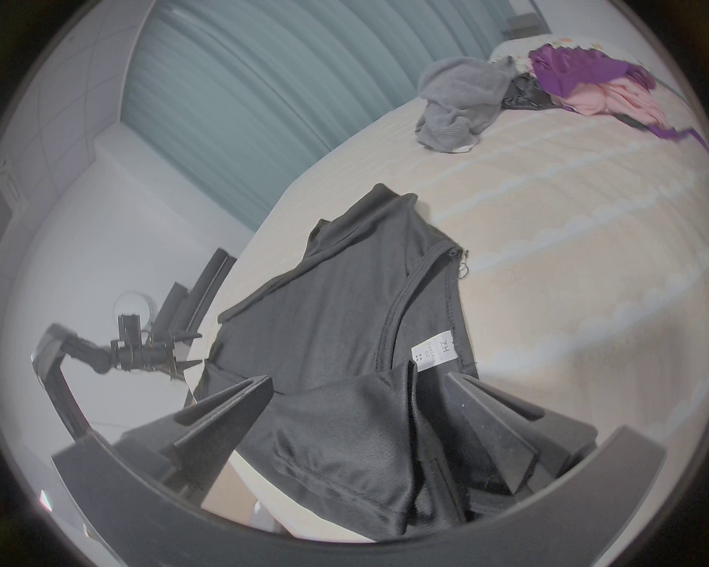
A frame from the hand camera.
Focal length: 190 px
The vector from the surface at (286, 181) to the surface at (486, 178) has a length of 77.9 inches.
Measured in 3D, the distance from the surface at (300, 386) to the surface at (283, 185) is 81.1 inches.
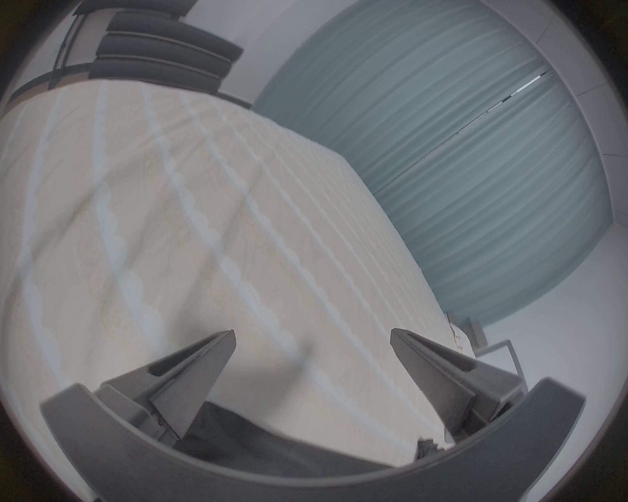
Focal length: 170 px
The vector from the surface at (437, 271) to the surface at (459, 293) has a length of 13.4 inches.
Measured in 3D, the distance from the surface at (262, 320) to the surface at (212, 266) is 2.5 inches.
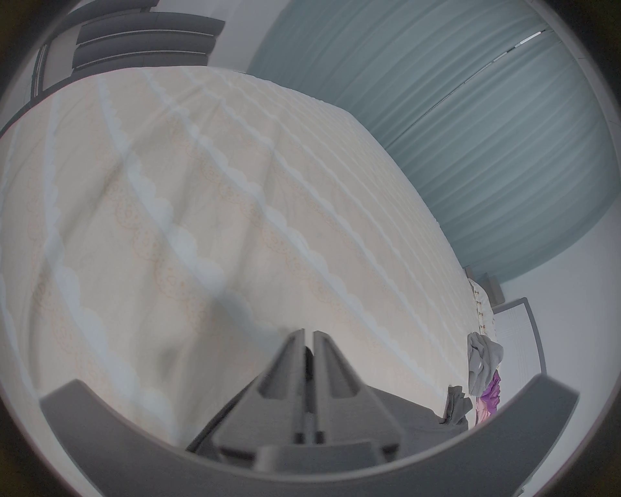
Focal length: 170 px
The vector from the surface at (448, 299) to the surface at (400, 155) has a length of 45.0 inches.
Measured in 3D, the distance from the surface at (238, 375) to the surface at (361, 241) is 7.8 inches.
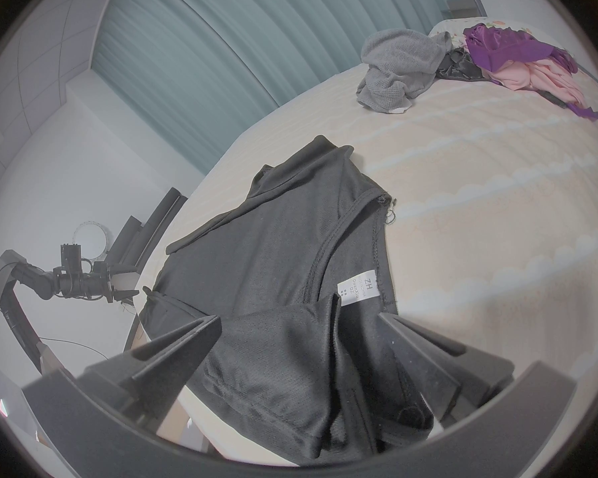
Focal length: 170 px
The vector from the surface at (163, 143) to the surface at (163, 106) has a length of 21.2 inches.
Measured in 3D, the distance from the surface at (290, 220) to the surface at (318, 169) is 3.2 inches.
